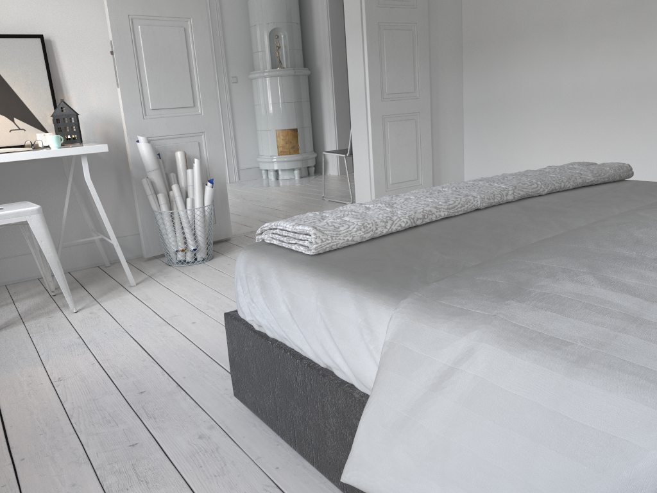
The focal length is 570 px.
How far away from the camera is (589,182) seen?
1968 mm

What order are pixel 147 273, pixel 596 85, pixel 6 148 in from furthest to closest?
pixel 596 85, pixel 147 273, pixel 6 148

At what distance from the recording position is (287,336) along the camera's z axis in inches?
53.3

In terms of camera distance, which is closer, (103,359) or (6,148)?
(103,359)

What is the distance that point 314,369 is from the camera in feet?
4.25

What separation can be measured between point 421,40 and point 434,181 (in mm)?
1230

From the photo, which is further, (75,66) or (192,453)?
(75,66)

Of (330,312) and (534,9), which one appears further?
(534,9)

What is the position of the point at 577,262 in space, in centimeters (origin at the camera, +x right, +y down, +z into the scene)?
(45, 3, 103)

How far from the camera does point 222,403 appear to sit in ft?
5.92

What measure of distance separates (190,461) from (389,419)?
0.79 metres

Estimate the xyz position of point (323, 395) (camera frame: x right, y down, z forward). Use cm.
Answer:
(-1, 34, 128)

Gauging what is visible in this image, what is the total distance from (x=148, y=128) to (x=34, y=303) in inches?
49.1

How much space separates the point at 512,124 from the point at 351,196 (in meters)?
1.51

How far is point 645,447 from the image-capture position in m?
0.65

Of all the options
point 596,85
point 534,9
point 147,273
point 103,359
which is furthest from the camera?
point 534,9

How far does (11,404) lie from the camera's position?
1.90 metres

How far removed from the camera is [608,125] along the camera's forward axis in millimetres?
4154

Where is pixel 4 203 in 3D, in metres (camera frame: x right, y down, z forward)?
(-1.87, -0.24, 3.28)

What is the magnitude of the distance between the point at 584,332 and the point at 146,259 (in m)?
3.27

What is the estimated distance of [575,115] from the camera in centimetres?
435

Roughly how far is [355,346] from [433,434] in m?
0.30

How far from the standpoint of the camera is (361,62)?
4.56 metres
